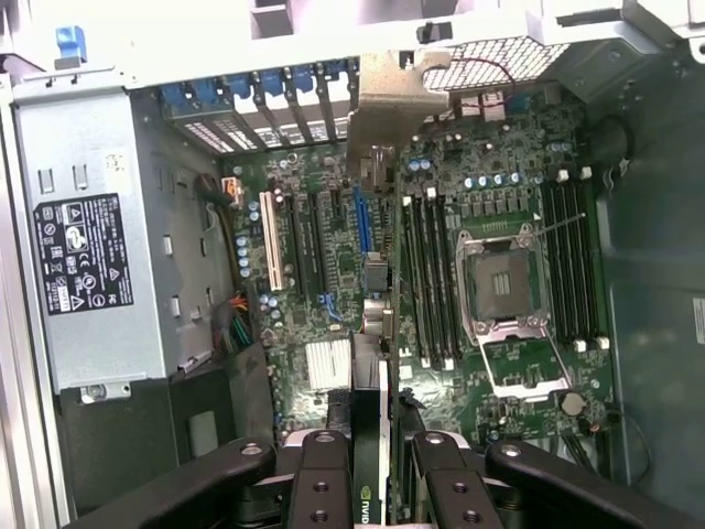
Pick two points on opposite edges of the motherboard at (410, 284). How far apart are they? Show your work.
Actual size ≈ 31.0 cm
Edges: (250, 308), (598, 257)
Size in the image = √((598 − 250)² + (308 − 257)²) = 352 px
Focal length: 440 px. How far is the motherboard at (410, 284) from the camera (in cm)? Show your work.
Distance from the camera = focal length × actual size ÷ size in the image = 440 × 31.0 ÷ 352 = 38.8 cm
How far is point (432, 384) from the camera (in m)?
0.387
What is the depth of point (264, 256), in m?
0.386
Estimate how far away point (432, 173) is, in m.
0.383
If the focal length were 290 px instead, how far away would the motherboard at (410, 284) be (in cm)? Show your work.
Distance from the camera = focal length × actual size ÷ size in the image = 290 × 31.0 ÷ 352 = 25.5 cm
